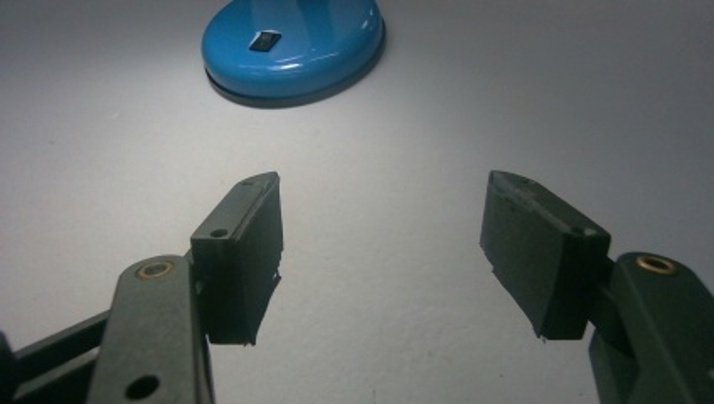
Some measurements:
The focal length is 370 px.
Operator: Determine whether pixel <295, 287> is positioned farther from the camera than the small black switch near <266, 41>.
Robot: no
